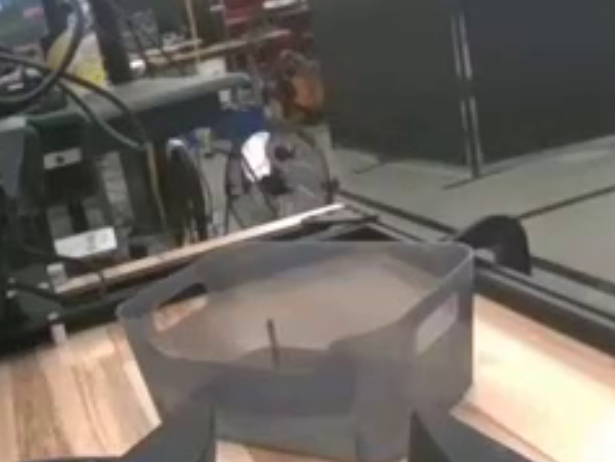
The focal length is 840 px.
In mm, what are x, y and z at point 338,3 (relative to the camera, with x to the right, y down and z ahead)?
(156, -1223, 4711)

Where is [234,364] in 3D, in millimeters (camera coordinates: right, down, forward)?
(-44, 80, 496)

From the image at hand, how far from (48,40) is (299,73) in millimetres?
3724

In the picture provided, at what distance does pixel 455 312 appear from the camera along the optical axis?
485 millimetres

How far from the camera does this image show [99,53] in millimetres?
1561

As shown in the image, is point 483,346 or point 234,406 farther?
point 483,346

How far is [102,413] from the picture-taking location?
0.570 metres

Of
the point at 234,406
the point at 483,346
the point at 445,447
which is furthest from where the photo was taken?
the point at 483,346

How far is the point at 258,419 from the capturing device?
0.500 meters

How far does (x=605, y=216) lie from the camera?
355.2 centimetres

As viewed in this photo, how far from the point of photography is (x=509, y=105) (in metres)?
4.486

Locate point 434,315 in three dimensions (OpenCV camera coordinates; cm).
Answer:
(6.8, 4.7, 46.4)

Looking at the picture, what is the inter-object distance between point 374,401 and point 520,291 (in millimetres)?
208

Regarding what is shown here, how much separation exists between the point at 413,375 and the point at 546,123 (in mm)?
4296

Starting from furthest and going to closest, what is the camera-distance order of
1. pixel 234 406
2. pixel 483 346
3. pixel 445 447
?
pixel 483 346
pixel 234 406
pixel 445 447

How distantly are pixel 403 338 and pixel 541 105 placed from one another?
4.286 m

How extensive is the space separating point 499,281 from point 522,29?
13.128 feet

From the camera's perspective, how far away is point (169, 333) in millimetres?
565

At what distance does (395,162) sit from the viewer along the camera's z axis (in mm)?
4915

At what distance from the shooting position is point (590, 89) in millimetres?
4548

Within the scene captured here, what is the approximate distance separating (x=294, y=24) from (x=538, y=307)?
4.230 m
